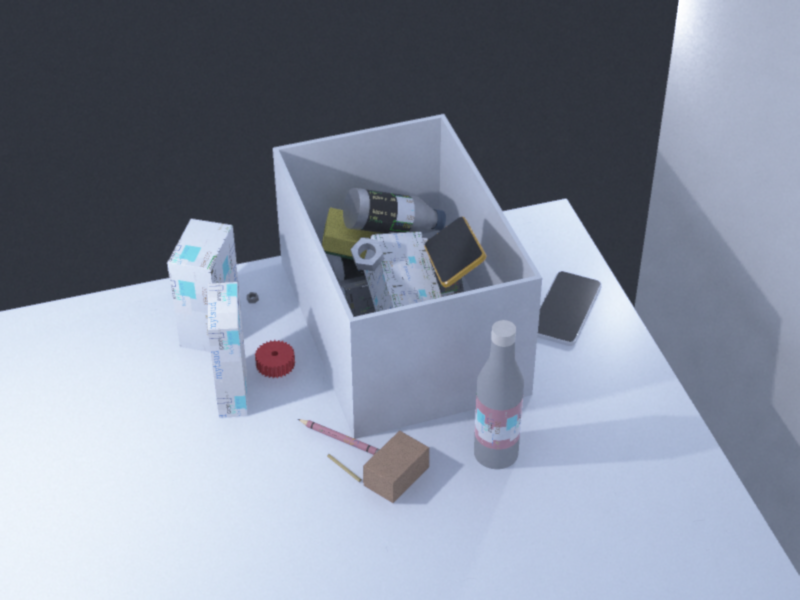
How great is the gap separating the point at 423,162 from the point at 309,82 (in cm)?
199.2

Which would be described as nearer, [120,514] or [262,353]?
[120,514]

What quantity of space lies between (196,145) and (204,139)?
0.03 meters

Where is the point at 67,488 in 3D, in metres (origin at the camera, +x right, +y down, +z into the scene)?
(-0.436, 0.247, 1.927)

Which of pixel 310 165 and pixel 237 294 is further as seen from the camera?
pixel 310 165

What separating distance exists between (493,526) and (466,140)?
2175 mm

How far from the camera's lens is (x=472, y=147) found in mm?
3909

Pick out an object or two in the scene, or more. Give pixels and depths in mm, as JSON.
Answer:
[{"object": "bottle", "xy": [389, 212], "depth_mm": 2100}]

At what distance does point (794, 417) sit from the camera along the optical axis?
2098mm

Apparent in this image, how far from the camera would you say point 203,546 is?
6.094 ft

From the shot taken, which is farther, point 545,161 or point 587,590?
point 545,161

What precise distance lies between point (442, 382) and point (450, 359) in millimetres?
42

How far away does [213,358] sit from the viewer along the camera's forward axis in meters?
1.94

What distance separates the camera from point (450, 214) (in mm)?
2223

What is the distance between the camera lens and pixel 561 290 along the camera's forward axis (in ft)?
7.20

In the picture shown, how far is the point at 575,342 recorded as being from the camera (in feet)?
6.96

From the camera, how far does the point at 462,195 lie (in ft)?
7.02

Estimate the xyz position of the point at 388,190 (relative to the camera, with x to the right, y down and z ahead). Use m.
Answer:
(-0.017, -0.165, 2.218)
